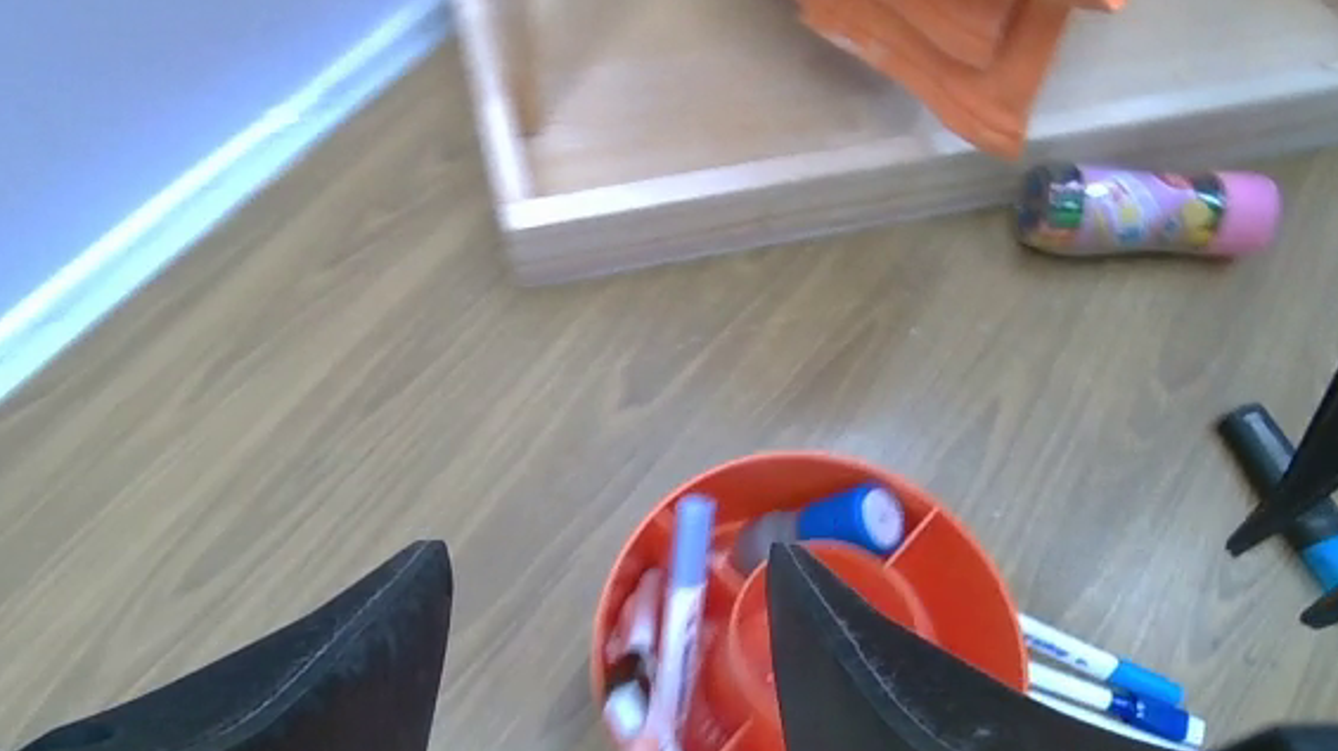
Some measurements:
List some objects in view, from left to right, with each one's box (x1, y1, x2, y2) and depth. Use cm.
- blue marker: [732, 483, 905, 573]; 33.8 cm
- pink bottle: [1016, 163, 1281, 258]; 46.6 cm
- light blue pen: [1021, 614, 1186, 708]; 40.5 cm
- blue marker: [1028, 663, 1205, 749]; 39.4 cm

